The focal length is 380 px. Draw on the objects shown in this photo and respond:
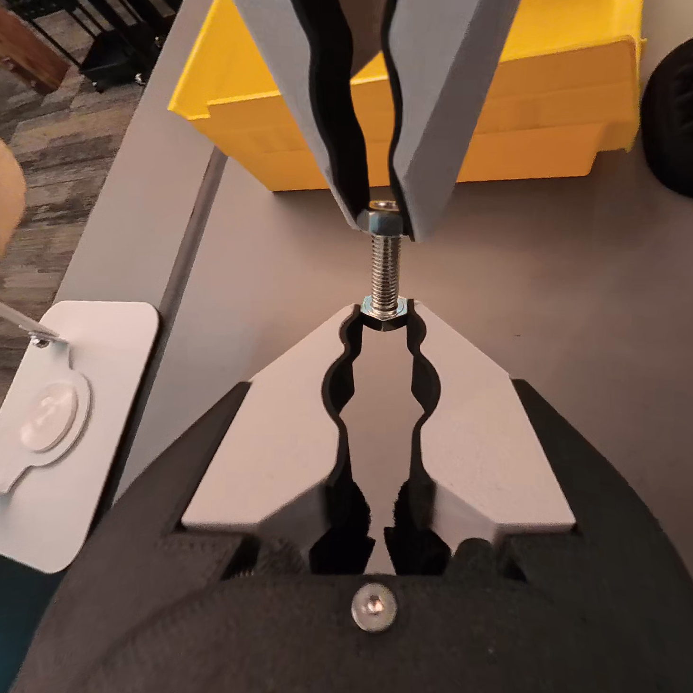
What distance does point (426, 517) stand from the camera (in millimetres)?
73

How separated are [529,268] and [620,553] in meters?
0.220

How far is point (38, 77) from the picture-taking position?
7.636 ft

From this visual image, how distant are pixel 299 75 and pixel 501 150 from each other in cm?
19.1

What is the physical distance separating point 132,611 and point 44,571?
1.184 feet

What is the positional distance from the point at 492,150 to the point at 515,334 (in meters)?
0.122

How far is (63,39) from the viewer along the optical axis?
2.604 meters

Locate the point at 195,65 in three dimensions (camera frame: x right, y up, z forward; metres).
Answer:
(-0.105, 0.204, 0.287)

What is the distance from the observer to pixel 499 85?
19.0 centimetres

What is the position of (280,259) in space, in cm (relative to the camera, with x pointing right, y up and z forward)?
(-5.2, 7.5, 33.3)

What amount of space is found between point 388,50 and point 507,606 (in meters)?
0.101

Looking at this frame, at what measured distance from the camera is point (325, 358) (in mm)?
105

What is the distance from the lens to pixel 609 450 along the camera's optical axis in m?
0.193

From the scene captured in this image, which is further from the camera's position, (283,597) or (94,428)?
(94,428)

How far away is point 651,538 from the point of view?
5.7cm

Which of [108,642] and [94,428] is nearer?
[108,642]

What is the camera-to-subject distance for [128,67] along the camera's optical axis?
6.364ft

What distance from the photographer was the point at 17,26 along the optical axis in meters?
2.208

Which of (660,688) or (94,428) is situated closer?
(660,688)

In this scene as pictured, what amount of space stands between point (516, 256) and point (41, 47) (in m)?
3.170

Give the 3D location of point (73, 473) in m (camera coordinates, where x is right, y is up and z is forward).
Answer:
(-0.221, -0.105, 0.347)
